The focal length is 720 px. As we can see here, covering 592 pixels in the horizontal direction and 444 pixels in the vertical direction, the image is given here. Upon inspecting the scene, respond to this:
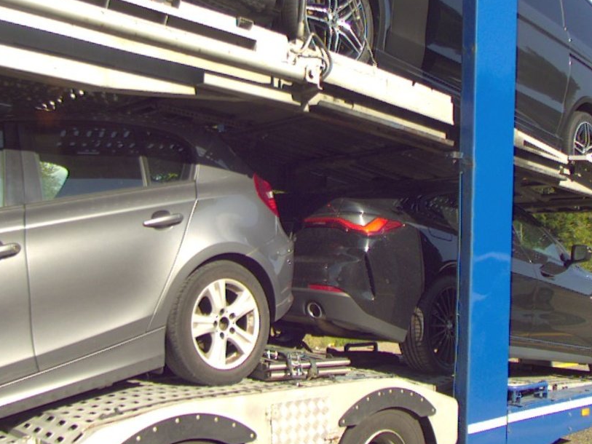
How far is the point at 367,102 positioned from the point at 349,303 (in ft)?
3.99

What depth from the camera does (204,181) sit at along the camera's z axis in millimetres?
3637

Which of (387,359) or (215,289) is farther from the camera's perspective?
(387,359)

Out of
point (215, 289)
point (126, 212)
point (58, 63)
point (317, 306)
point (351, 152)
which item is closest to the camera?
point (58, 63)

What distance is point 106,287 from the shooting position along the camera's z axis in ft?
10.2

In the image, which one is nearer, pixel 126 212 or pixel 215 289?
pixel 126 212

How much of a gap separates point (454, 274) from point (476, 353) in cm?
63

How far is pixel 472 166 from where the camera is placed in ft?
15.0

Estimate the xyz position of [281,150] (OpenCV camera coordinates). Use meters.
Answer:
(-0.13, -0.60, 6.31)

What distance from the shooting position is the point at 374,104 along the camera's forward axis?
4098 millimetres

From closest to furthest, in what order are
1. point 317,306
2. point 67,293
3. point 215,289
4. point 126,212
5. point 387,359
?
point 67,293, point 126,212, point 215,289, point 317,306, point 387,359

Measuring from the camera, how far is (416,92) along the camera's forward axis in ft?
14.1

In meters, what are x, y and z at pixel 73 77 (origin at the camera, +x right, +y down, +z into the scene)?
(-0.89, -0.55, 2.85)

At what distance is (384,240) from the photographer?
459 cm

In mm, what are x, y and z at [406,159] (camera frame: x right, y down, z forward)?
(939, -506, 6329)

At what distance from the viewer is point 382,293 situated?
4.49 metres

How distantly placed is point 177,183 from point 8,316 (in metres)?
1.05

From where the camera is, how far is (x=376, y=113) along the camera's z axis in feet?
13.3

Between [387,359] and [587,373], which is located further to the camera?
[587,373]

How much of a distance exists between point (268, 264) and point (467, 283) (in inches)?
51.4

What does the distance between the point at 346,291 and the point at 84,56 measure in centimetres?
225

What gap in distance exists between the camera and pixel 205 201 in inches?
139

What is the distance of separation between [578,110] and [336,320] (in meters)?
3.16
